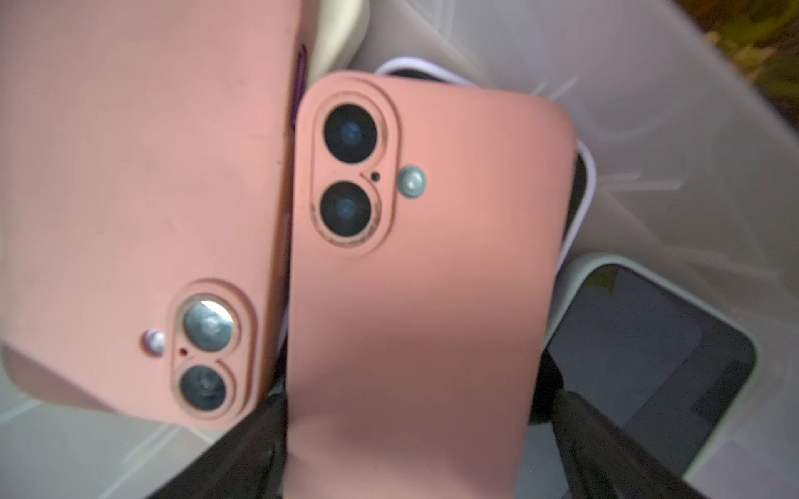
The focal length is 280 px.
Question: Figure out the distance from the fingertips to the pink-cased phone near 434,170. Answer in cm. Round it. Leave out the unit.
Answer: 7

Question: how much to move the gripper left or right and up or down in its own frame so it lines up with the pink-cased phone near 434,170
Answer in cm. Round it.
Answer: 1 to the right, then 7 up

